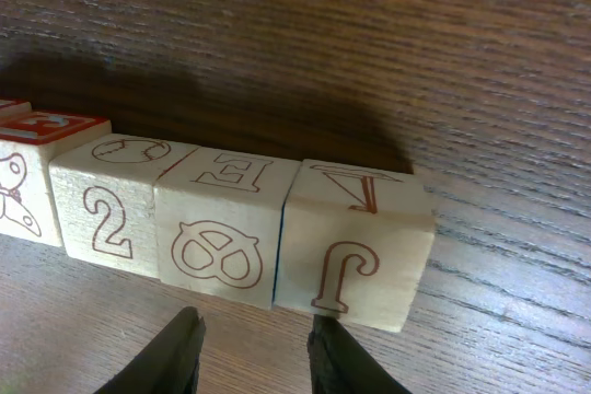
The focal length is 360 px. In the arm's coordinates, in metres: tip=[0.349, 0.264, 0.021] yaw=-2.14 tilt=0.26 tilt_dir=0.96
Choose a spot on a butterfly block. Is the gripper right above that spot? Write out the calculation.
Butterfly block: at (9, 147)
Where the gripper would land: (275, 265)
Offset right in the picture ≈ -0.063 m
Offset up in the picture ≈ 0.045 m
Picture right, in the arm's axes = (cos(yaw), sin(yaw)) = (cos(-2.14), sin(-2.14)) = (-0.539, -0.842)
Picture up, in the arm's axes = (-sin(yaw), cos(yaw)) = (0.842, -0.539)
Move = offset right × picture right + offset up × picture up = -0.063 × (-0.539, -0.842) + 0.045 × (0.842, -0.539) = (0.072, 0.029) m
New position = tip + move = (0.349, 0.264) + (0.072, 0.029) = (0.421, 0.293) m
Length of the move = √(0.072² + 0.029²) = 0.078 m
Lined up (within 0.02 m)? 0.078 ≥ 0.02, so no
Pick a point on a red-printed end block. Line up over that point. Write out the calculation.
Red-printed end block: at (35, 127)
Where the gripper would land: (275, 265)
Offset right in the picture ≈ -0.067 m
Offset up in the picture ≈ 0.047 m
Picture right, in the arm's axes = (cos(yaw), sin(yaw)) = (cos(-2.14), sin(-2.14)) = (-0.539, -0.842)
Picture up, in the arm's axes = (-sin(yaw), cos(yaw)) = (0.842, -0.539)
Move = offset right × picture right + offset up × picture up = -0.067 × (-0.539, -0.842) + 0.047 × (0.842, -0.539) = (0.076, 0.031) m
New position = tip + move = (0.349, 0.264) + (0.076, 0.031) = (0.425, 0.295) m
Length of the move = √(0.076² + 0.031²) = 0.082 m
Lined up before the move (within 0.02 m)? 0.082 ≥ 0.02, so no
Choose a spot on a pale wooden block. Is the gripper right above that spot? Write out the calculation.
Pale wooden block: at (357, 241)
Where the gripper would land: (275, 265)
Offset right in the picture ≈ 0.024 m
Offset up in the picture ≈ 0.032 m
Picture right, in the arm's axes = (cos(yaw), sin(yaw)) = (cos(-2.14), sin(-2.14)) = (-0.539, -0.842)
Picture up, in the arm's axes = (-sin(yaw), cos(yaw)) = (0.842, -0.539)
Move = offset right × picture right + offset up × picture up = 0.024 × (-0.539, -0.842) + 0.032 × (0.842, -0.539) = (0.014, -0.037) m
New position = tip + move = (0.349, 0.264) + (0.014, -0.037) = (0.363, 0.227) m
Length of the move = √(0.014² + (-0.037)²) = 0.040 m
Lined up (within 0.02 m)? 0.040 ≥ 0.02, so no
